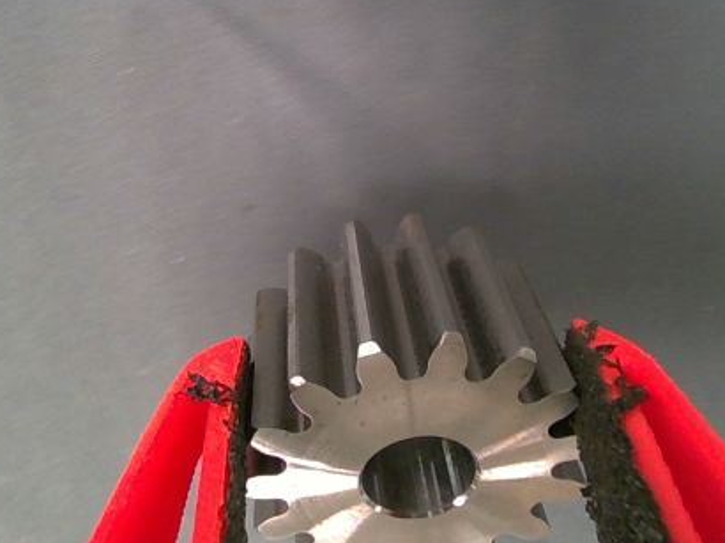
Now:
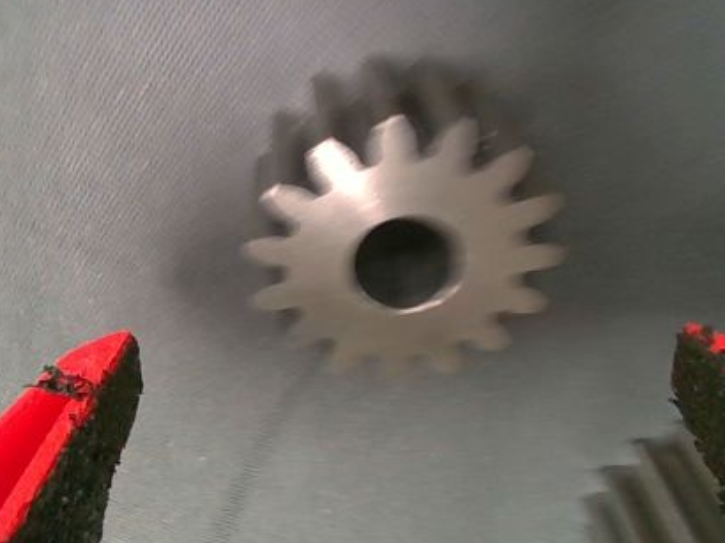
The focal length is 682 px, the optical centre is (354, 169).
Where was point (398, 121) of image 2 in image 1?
moved
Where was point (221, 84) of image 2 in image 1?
out of view
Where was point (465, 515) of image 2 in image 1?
[17, 233]
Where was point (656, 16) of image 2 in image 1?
out of view
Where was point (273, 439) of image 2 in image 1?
out of view
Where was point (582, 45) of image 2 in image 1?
out of view
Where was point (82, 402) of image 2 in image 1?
on the gripper
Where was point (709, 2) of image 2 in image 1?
out of view
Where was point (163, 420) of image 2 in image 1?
out of view
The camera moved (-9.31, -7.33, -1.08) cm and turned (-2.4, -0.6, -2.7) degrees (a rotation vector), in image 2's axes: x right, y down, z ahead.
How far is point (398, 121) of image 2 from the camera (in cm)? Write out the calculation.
Match in image 1: it moved, so can't triangulate
Estimated depth: about 7.8 cm
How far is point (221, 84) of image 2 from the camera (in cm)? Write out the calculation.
Match in image 1: out of view, so can't triangulate
Estimated depth: about 10.2 cm
